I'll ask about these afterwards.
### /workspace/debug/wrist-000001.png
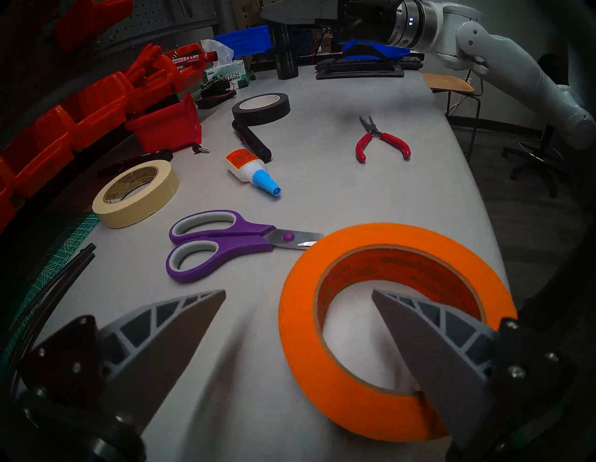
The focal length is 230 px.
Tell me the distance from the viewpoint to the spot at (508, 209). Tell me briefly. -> About 125.8cm from the camera.
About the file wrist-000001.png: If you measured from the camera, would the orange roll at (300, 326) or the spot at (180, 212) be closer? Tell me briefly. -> The orange roll at (300, 326), by the look of it.
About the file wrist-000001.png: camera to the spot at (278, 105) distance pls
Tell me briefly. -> Close to 39.2cm.
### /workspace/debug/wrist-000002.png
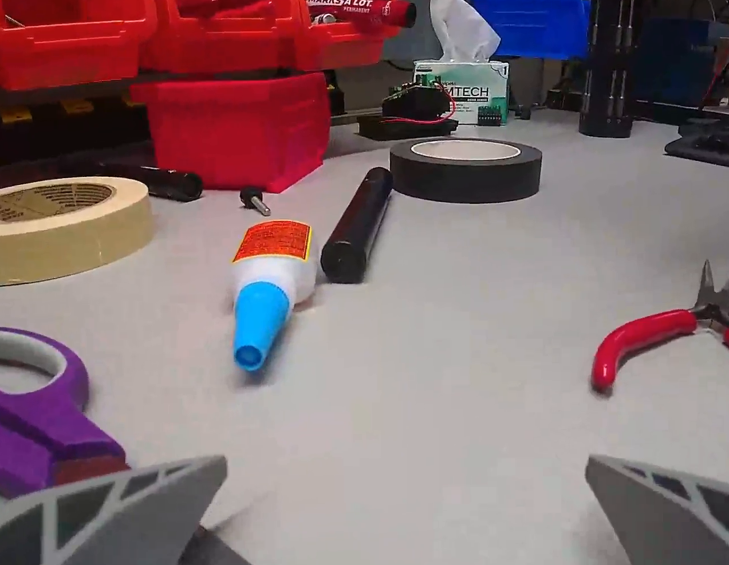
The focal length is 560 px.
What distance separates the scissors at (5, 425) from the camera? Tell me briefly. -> Looks like 14.5cm.
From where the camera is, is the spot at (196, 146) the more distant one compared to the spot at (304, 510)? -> yes
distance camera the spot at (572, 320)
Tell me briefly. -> 21.3cm, roughly.
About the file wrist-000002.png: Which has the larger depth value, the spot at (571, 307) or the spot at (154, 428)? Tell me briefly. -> Looks like the spot at (571, 307).
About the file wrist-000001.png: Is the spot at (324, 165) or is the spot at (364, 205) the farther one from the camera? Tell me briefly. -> The spot at (324, 165).
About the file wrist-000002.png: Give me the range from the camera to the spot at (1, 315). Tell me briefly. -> 22.9cm or so.
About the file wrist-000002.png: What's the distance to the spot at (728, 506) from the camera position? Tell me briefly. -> I'd say 7.5cm.
